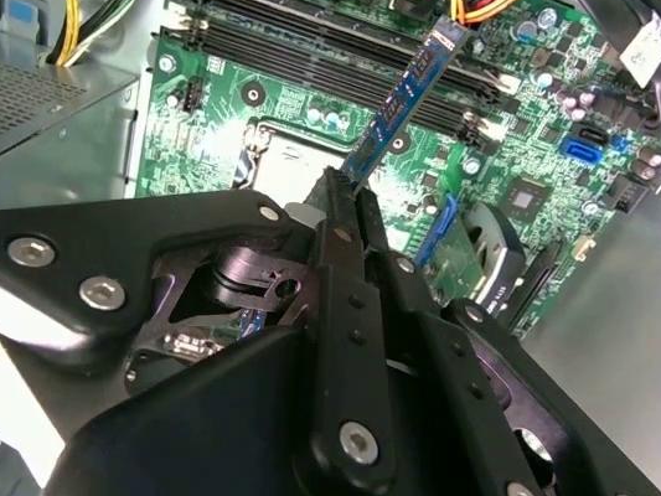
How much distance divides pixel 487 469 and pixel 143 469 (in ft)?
0.157

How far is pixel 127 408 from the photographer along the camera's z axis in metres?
0.063

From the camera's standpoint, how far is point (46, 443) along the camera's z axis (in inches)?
2.55

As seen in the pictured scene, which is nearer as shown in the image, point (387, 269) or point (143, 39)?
point (387, 269)

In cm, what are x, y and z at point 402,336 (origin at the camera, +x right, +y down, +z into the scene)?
(1.6, 1.9, 11.0)

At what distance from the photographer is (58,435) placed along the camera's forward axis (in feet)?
0.204

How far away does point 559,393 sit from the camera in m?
0.110

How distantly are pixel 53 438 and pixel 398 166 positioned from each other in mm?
212

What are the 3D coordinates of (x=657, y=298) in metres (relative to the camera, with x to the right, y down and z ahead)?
(0.145, 0.022, 0.223)

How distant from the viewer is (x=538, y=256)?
27.1cm

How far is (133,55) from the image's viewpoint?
0.782 ft

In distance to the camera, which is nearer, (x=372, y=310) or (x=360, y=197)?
(x=372, y=310)

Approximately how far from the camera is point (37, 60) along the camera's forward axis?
0.219 meters

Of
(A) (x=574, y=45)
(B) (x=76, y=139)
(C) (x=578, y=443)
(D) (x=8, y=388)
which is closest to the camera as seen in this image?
(D) (x=8, y=388)

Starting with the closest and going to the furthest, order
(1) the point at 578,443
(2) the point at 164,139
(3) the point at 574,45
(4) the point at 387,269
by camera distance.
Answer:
(1) the point at 578,443, (4) the point at 387,269, (3) the point at 574,45, (2) the point at 164,139

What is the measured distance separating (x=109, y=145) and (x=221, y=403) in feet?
0.673

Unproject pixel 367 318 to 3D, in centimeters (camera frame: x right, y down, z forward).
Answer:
(0.7, 1.3, 9.5)

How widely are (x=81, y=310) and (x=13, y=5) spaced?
23.7 centimetres

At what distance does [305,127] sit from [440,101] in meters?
0.066

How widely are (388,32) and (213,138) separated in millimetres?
100

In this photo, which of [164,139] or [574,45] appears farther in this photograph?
[164,139]

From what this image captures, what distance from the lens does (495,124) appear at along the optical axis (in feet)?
0.730

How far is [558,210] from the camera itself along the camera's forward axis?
0.259 metres
